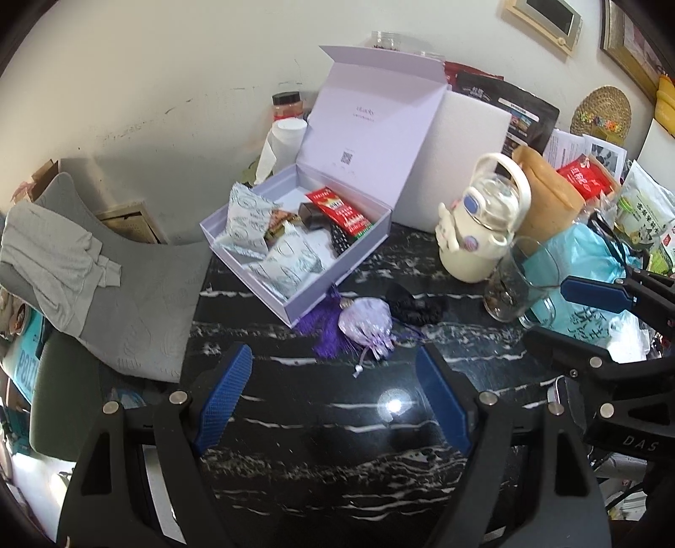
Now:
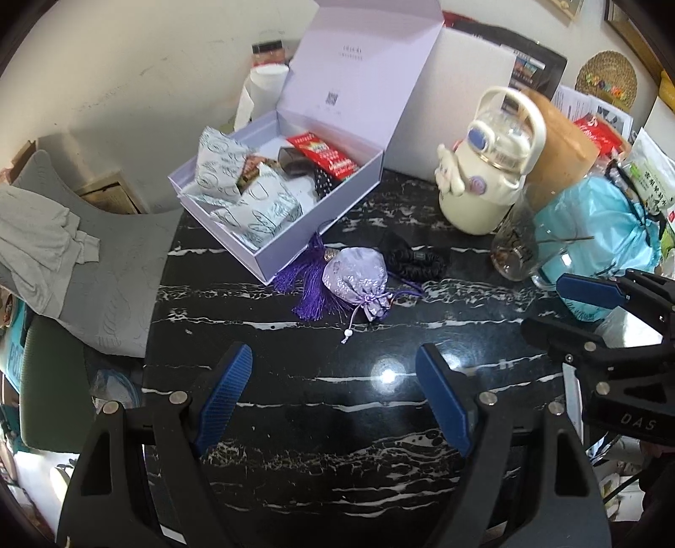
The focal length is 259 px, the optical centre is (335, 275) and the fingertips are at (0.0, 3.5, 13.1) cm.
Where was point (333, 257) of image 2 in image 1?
[347, 306]
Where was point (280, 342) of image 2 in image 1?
[302, 375]
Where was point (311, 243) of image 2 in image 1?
[328, 292]
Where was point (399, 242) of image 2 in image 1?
[403, 292]
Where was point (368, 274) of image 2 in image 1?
[376, 321]
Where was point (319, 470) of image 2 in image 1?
[332, 479]
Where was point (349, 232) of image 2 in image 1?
[361, 282]
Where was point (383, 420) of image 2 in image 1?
[386, 439]
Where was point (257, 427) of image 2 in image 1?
[281, 444]
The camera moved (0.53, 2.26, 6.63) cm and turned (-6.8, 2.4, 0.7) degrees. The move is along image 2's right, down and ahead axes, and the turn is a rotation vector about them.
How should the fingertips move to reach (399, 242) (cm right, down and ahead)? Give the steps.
Same point in image 1: (403, 292)
Lens distortion: too large to triangulate
Estimated depth ≈ 34.2 cm
Right of the camera ≈ 8.7 cm
Down from the camera ≈ -4.6 cm
From the fingertips = (right, down, depth) - fingertips = (8.7, -4.6, 34.2) - (0.0, 3.5, 13.1) = (8.7, -8.1, 21.1) cm
Between the fingers? no
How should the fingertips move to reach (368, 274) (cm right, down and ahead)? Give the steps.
Same point in image 1: (376, 321)
Lens distortion: too large to triangulate
Estimated depth ≈ 29.4 cm
Right of the camera = (x - centre x) * depth / focal length = (368 - 335) * 29.4 / 259 = 3.7 cm
Down from the camera = (y - centre y) * depth / focal length = (274 - 275) * 29.4 / 259 = -0.1 cm
From the fingertips = (right, down, depth) - fingertips = (3.7, -0.1, 29.4) - (0.0, 3.5, 13.1) = (3.7, -3.6, 16.3) cm
Between the fingers? no
